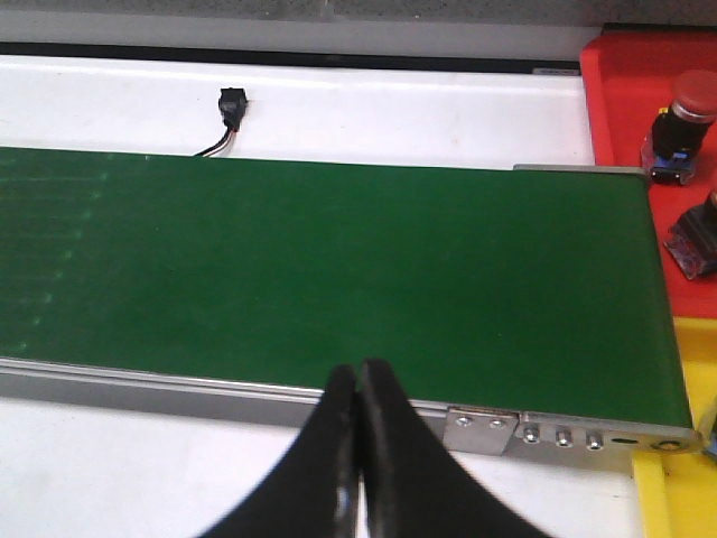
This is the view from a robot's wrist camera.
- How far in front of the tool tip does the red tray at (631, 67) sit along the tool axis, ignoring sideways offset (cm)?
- 38.7 cm ahead.
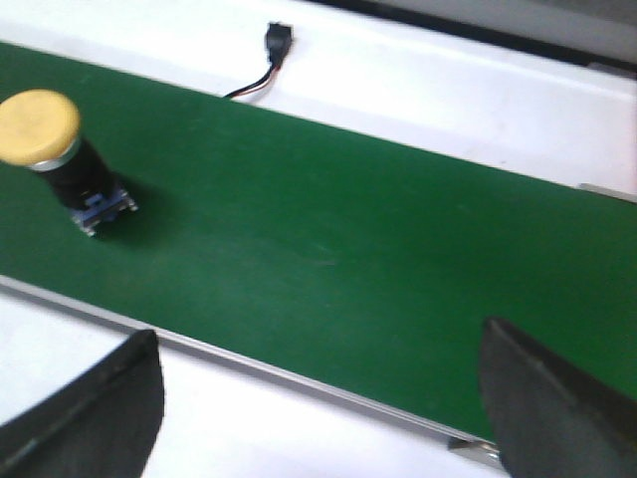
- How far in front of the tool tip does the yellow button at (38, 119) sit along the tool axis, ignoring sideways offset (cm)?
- 10.6 cm ahead.
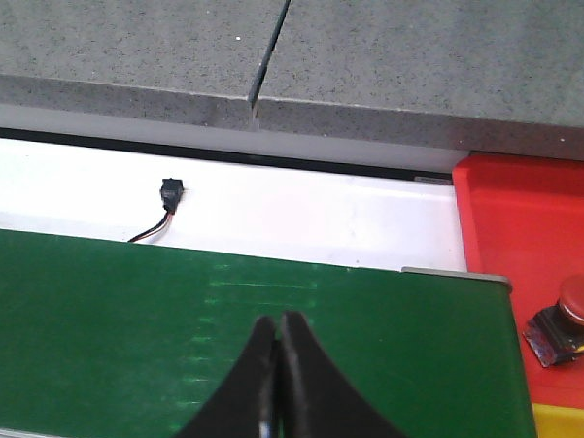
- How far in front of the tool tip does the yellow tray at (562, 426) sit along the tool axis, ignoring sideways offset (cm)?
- 16.7 cm ahead.
